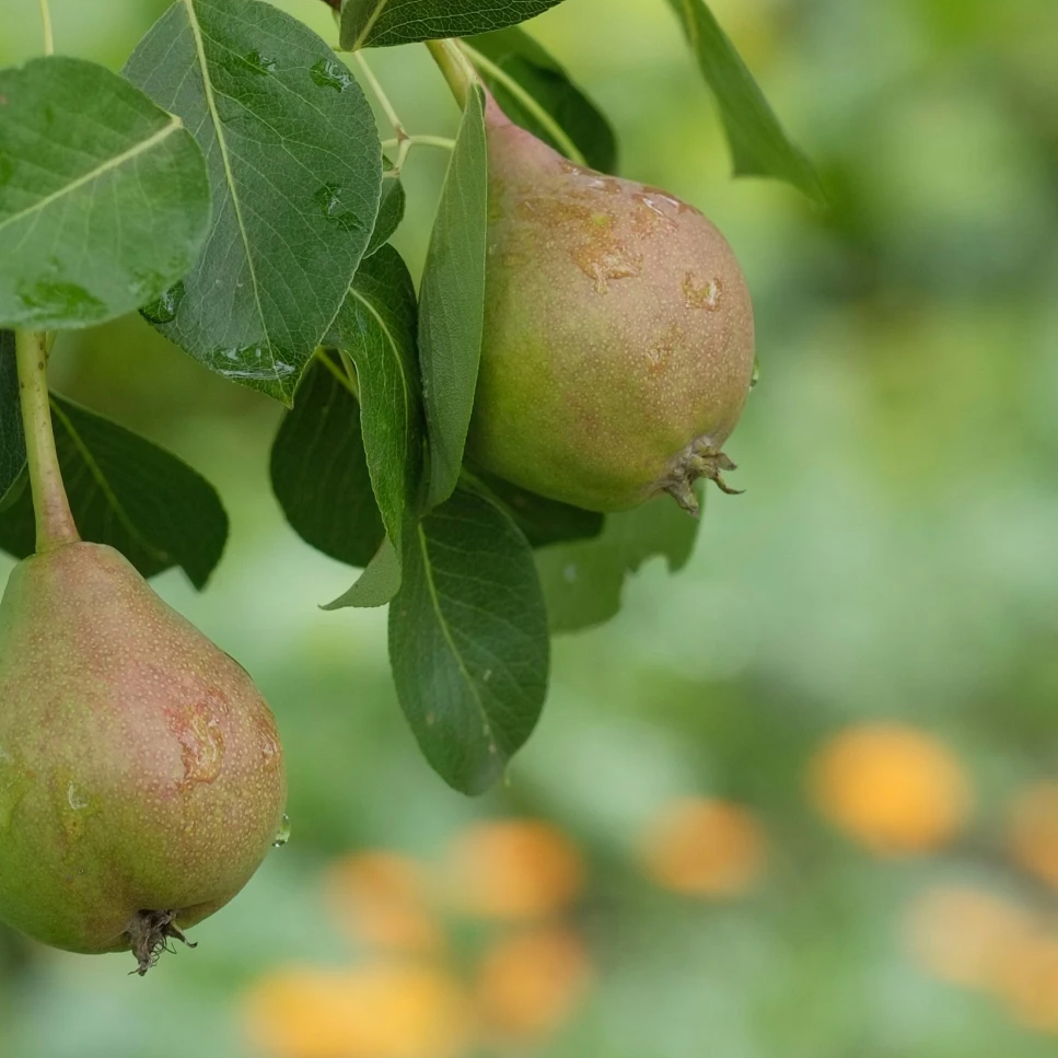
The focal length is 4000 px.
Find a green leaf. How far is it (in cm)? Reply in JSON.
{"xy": [452, 305], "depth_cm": 67.8}
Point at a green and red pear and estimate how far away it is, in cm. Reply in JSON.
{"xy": [103, 763], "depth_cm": 66.6}
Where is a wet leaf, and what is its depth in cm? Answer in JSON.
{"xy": [265, 182], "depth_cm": 66.8}
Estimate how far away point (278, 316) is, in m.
0.656
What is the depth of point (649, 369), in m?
0.698
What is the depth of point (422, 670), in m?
0.718
